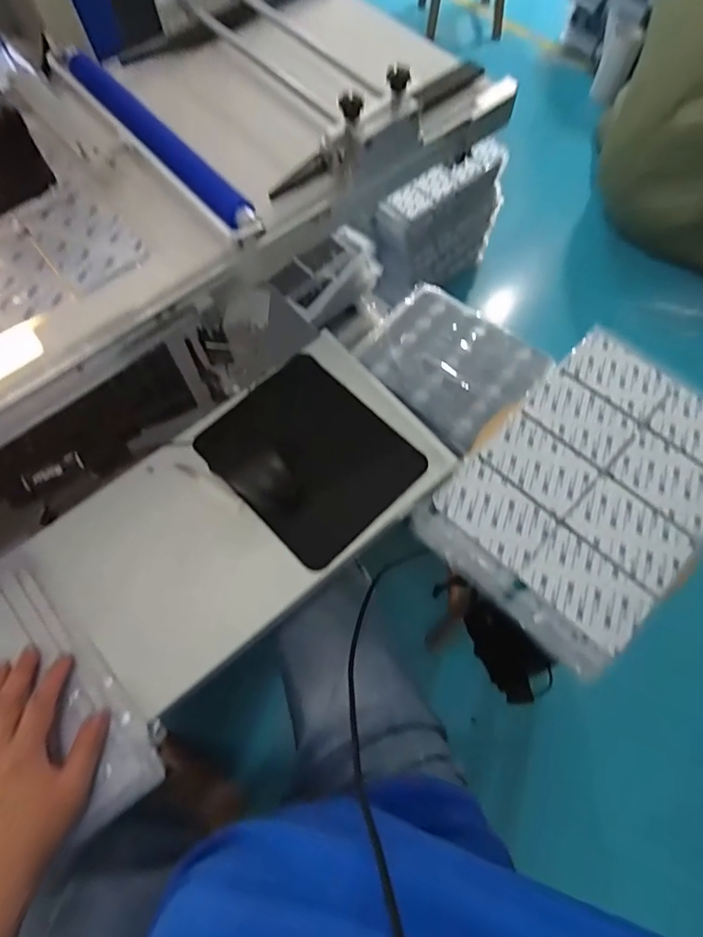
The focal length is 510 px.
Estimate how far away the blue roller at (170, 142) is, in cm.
53.0
